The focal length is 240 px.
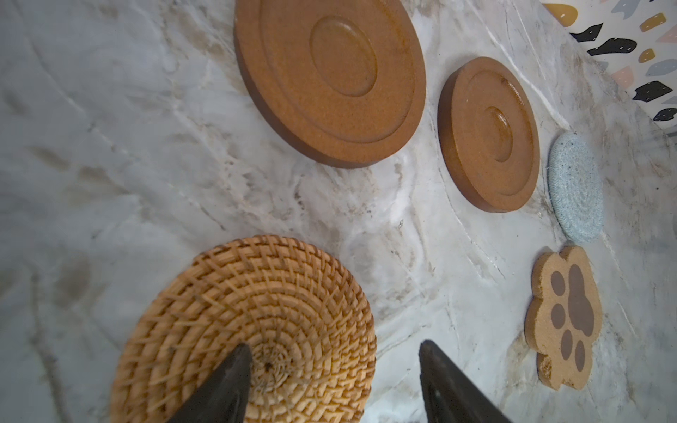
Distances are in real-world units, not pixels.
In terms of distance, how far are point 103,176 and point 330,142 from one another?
8.8cm

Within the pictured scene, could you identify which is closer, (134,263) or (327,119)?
(134,263)

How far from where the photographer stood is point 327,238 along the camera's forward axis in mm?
121

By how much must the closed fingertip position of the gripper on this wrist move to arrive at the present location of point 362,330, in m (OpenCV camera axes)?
(0.014, 0.002, 0.024)

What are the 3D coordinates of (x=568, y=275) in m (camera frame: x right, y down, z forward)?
(0.213, 0.047, 0.215)

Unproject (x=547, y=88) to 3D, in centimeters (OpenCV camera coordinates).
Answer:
(21.4, -12.4, 23.9)

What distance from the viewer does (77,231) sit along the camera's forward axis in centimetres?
8.1

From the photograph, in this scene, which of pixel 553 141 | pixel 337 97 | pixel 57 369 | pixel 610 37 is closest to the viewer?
pixel 57 369

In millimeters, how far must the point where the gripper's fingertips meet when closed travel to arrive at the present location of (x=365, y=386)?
39

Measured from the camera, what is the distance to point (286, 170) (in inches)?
4.50

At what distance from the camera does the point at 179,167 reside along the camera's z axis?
95 mm

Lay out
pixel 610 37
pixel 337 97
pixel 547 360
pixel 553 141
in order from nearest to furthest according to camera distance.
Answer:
pixel 337 97
pixel 547 360
pixel 553 141
pixel 610 37

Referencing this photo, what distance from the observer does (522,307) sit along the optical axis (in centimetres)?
19.1

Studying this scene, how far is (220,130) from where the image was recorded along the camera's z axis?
0.103 metres

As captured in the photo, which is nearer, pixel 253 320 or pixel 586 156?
pixel 253 320

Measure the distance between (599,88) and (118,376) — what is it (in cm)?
50.1

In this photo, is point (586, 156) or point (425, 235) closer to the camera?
point (425, 235)

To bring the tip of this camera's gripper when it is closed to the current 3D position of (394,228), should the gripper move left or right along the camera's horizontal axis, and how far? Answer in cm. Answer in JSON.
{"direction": "right", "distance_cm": 3.5}

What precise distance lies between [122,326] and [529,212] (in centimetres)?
27.7

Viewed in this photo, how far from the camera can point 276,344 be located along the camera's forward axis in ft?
0.333

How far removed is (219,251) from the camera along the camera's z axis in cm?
9.7

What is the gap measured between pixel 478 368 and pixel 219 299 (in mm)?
174

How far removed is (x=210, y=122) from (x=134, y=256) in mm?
57

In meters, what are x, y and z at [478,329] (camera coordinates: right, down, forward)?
(0.101, 0.072, 0.166)

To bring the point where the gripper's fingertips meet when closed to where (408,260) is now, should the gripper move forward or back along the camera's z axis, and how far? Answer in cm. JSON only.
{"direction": "forward", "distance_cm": 4.8}

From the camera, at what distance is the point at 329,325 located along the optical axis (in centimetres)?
11.2

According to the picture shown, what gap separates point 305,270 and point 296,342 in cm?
2.9
